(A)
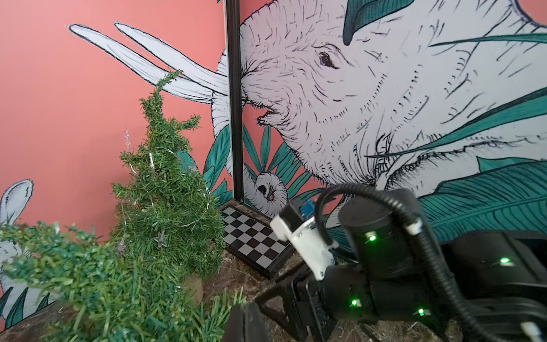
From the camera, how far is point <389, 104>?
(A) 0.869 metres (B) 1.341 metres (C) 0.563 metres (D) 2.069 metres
C
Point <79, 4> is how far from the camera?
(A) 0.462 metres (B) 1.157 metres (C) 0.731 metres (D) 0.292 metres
A
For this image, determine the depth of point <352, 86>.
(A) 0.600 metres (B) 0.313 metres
A
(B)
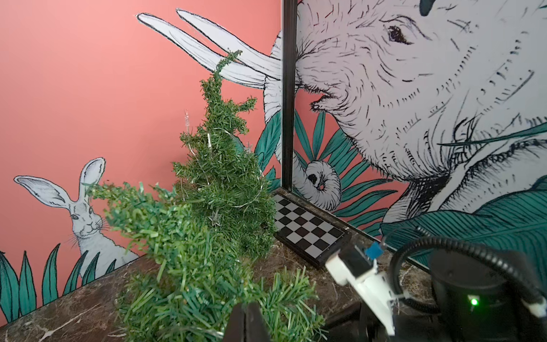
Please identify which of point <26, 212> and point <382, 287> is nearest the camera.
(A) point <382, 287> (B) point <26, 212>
A
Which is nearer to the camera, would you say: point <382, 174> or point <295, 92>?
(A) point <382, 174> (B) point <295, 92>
A
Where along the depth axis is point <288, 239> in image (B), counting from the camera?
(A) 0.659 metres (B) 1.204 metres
A
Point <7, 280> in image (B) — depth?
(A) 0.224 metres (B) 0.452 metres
B
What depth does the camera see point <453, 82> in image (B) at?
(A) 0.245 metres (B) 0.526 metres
B
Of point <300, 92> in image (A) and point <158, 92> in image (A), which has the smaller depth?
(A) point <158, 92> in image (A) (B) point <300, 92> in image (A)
A
